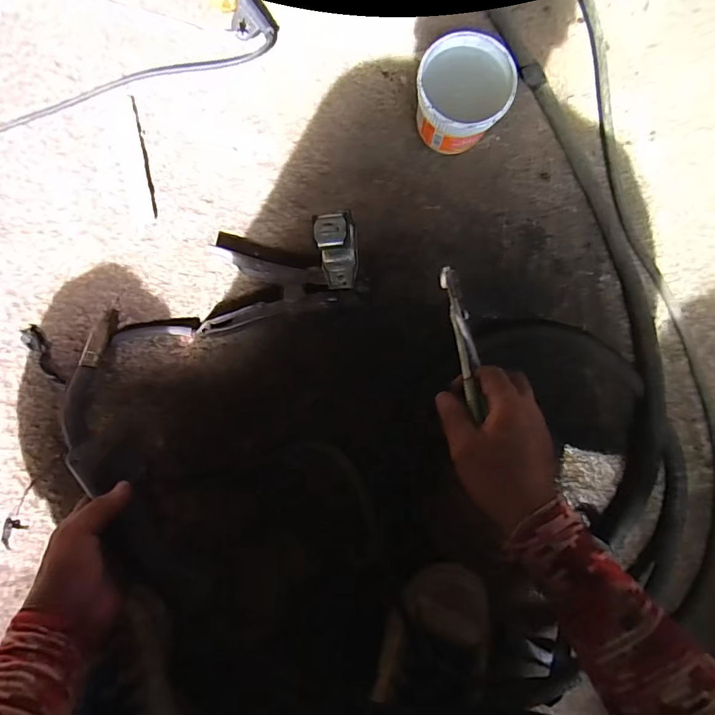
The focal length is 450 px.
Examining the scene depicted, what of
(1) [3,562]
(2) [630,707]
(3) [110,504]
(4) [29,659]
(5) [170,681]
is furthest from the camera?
(1) [3,562]

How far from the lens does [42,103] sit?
0.499m

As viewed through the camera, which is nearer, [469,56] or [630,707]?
[630,707]

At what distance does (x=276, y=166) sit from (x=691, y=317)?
496 millimetres

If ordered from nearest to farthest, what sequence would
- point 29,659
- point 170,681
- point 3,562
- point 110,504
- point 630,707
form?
point 630,707 < point 29,659 < point 110,504 < point 170,681 < point 3,562

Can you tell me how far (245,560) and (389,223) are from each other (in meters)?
0.401

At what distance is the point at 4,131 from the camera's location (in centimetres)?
49.6

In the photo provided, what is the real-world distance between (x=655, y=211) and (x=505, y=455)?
1.243 feet

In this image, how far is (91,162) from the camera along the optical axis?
0.498 metres

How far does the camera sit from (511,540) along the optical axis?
0.314m

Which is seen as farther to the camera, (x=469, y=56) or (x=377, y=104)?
(x=377, y=104)

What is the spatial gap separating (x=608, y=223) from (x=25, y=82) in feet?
2.197

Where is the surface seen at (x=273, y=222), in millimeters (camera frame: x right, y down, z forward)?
(-94, -151, 504)

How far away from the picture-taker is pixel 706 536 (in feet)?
1.627

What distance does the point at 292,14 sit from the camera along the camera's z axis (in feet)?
1.680

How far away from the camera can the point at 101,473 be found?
41.2 centimetres

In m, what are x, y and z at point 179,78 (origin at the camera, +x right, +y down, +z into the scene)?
(-0.200, -0.314, 0.506)

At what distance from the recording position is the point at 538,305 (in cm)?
50.9

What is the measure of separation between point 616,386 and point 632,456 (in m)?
0.079

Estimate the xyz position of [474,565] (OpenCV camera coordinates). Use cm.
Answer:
(12.4, 22.1, 47.6)

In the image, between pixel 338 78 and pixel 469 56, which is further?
pixel 338 78

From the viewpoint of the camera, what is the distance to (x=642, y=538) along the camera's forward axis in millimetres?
500

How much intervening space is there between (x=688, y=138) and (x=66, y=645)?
769 mm
